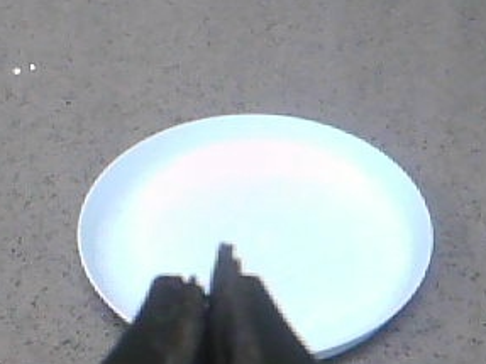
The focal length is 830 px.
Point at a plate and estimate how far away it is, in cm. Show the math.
Pixel: (320, 215)
Edges: (87, 195), (430, 260)
Apparent size = √((430 - 87)² + (260 - 195)²) = 349 px
Physical size ≈ 18.3 cm
Distance from the camera = focal length × physical size / apparent size = 830 × 18.3 / 349 = 43.5 cm
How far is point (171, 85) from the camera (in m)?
0.574
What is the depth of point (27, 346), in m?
0.398
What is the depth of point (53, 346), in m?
0.398
